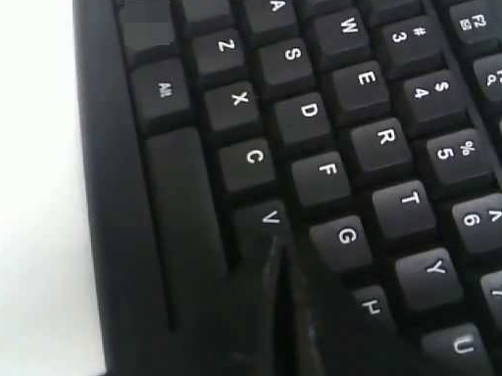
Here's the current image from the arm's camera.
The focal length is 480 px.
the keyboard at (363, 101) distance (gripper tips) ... 5.8 cm.
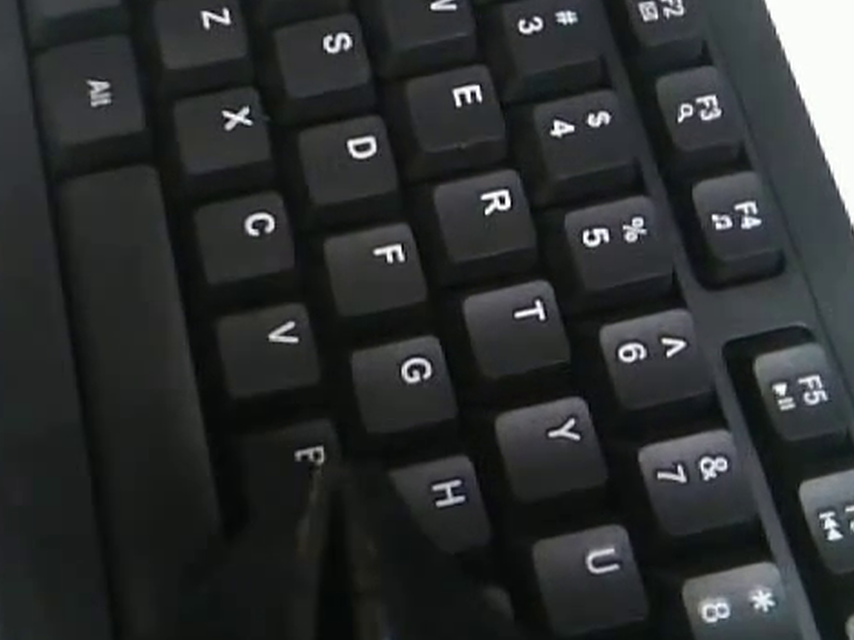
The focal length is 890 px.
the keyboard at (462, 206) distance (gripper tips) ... 5.9 cm.
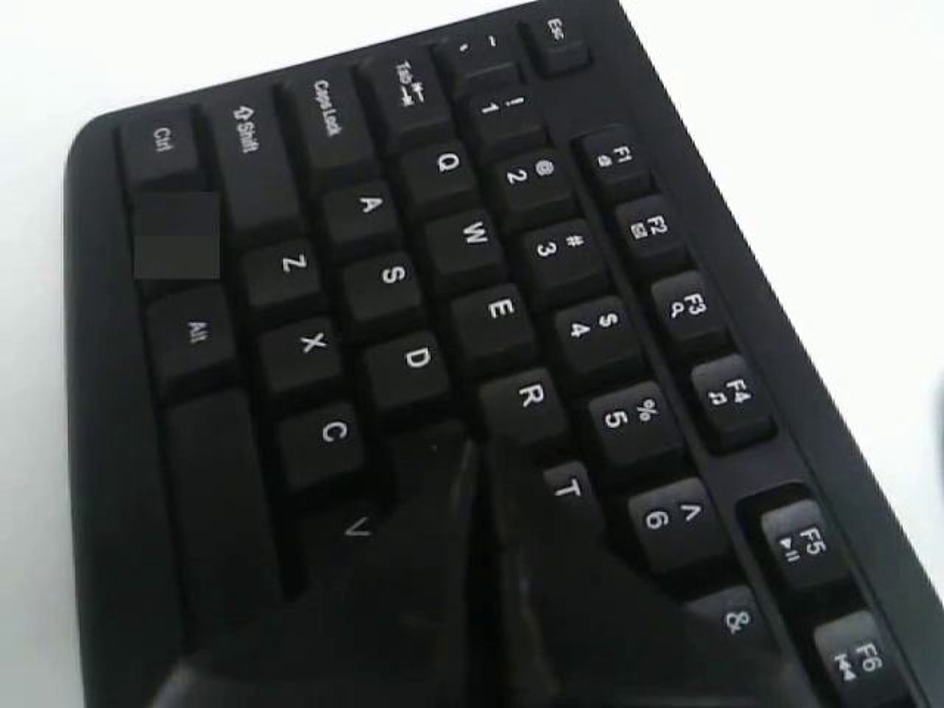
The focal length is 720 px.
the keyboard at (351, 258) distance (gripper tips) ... 6.2 cm.
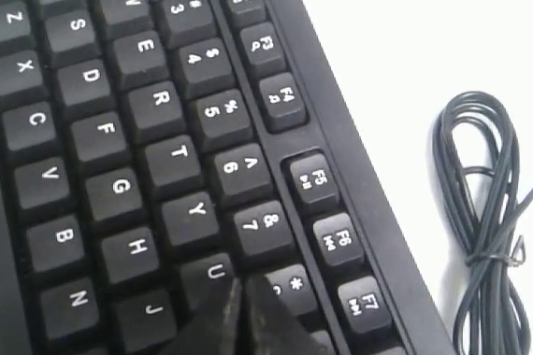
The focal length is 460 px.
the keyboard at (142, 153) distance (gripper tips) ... 5.9 cm.
